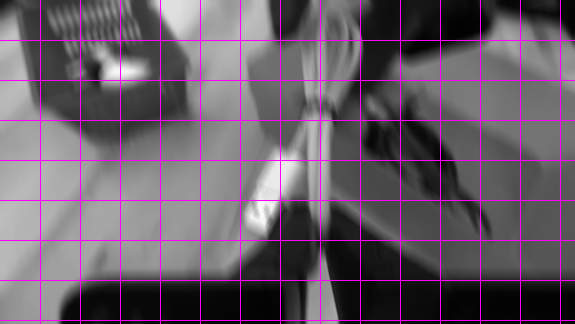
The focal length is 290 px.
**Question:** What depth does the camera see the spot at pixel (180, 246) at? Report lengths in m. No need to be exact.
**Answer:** 0.21 meters

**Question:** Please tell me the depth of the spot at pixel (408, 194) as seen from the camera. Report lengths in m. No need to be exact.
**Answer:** 0.18 meters

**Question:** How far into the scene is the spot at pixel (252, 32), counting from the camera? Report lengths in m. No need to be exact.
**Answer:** 0.36 meters

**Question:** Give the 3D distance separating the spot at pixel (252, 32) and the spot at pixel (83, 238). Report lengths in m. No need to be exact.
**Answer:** 0.29 meters

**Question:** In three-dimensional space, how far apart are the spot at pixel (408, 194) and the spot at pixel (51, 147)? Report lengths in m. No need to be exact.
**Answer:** 0.29 meters

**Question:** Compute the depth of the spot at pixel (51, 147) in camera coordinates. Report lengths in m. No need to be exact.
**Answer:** 0.25 meters

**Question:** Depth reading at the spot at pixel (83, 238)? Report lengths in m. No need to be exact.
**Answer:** 0.21 meters

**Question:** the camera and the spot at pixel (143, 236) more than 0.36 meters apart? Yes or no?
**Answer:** No

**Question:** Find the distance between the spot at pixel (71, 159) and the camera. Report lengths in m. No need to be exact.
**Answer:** 0.24 meters

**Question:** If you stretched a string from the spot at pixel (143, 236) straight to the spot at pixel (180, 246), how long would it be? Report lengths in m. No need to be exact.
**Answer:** 0.03 meters

